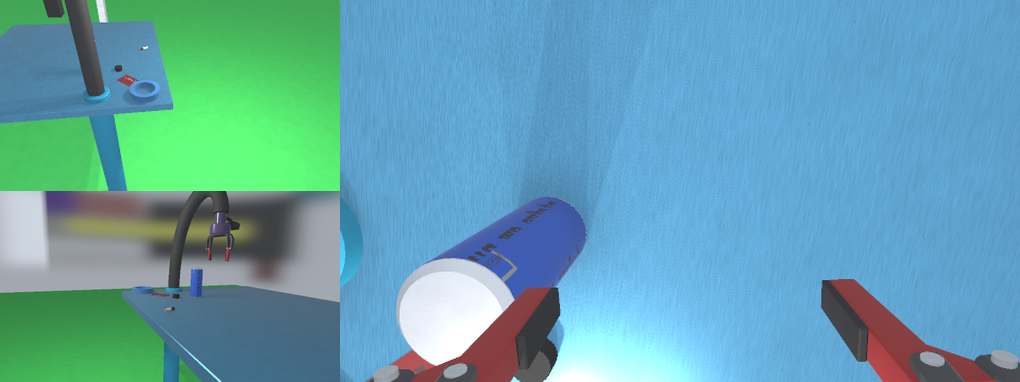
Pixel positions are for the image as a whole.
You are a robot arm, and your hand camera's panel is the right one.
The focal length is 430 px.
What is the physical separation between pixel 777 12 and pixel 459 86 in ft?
0.721

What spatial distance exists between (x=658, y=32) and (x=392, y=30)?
17.8 centimetres

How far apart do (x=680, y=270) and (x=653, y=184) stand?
0.217 feet

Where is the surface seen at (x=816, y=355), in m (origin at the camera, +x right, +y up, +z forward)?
(0.104, -0.125, 0.329)

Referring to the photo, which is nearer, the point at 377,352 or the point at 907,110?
the point at 907,110

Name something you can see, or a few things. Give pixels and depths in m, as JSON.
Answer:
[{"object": "cap", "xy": [540, 364], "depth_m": 0.316}, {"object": "can", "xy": [486, 277], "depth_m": 0.181}]

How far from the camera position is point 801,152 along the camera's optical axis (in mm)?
299

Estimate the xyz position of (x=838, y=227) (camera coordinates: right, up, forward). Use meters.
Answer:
(0.113, -0.026, 0.309)

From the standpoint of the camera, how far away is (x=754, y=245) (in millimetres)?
313

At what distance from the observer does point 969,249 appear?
310 millimetres

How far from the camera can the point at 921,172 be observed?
300 mm

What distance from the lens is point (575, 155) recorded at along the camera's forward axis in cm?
30.3

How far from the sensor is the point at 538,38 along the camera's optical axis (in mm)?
288

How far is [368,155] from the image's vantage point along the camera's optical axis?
306mm

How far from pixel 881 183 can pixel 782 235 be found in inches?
3.02

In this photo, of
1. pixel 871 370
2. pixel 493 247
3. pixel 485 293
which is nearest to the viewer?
pixel 485 293

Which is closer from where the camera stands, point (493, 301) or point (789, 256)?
point (493, 301)

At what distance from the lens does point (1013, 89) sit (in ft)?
0.944
